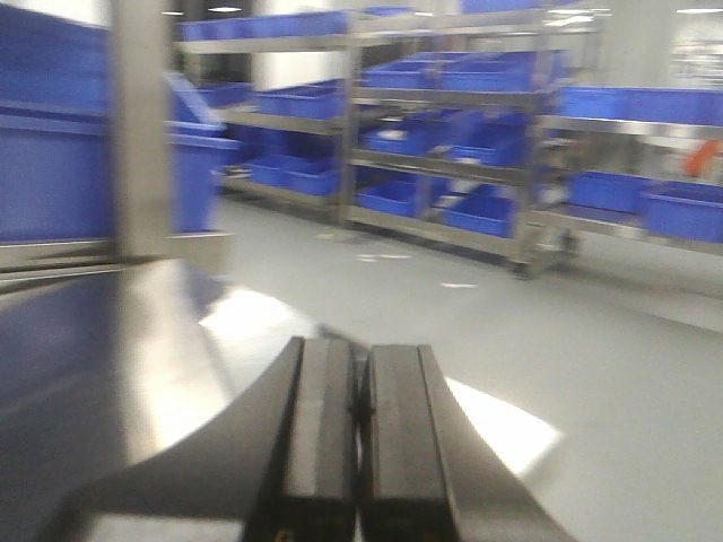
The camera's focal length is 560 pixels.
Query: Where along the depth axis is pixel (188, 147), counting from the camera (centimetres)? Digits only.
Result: 78.9
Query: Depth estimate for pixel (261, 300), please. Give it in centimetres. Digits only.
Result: 61.6
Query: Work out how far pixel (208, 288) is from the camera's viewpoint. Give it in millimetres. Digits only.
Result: 635
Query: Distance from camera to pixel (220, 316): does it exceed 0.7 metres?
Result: nope
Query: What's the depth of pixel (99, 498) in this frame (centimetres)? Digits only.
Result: 6.0
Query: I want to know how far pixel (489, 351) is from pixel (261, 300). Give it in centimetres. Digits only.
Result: 159.6
